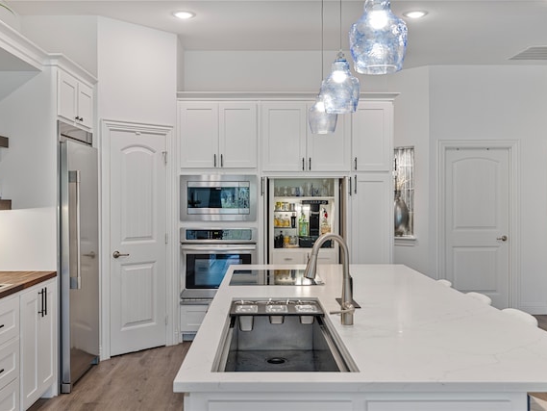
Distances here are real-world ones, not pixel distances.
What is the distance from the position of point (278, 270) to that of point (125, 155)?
181 centimetres

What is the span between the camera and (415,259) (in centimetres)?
553

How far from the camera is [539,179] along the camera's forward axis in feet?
18.7

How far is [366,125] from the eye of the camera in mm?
4669

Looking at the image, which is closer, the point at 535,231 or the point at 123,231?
the point at 123,231

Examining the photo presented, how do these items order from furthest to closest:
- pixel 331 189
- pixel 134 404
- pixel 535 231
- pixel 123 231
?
pixel 535 231
pixel 331 189
pixel 123 231
pixel 134 404

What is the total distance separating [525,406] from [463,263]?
467cm

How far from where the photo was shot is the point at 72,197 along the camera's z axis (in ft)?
11.0

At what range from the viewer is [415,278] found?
2.95 meters

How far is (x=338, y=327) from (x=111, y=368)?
264 centimetres

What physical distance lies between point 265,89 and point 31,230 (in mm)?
2885

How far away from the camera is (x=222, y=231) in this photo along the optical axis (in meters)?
4.56

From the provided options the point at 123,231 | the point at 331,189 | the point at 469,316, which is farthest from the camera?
the point at 331,189

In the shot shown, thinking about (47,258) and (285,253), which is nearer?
(47,258)

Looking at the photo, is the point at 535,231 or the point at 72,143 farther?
the point at 535,231

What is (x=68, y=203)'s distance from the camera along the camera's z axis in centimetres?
330

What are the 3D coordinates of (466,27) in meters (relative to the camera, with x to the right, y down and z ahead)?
(1.74, -1.60, 4.34)

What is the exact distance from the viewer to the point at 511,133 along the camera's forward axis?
5.64 metres

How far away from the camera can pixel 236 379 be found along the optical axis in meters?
1.31

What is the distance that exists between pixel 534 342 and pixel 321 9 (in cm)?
315

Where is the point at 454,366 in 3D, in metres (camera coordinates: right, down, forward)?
(0.52, 0.47, 1.40)

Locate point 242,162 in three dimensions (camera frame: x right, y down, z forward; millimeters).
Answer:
(-296, -416, 4605)

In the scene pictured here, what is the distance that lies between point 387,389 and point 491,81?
17.0ft
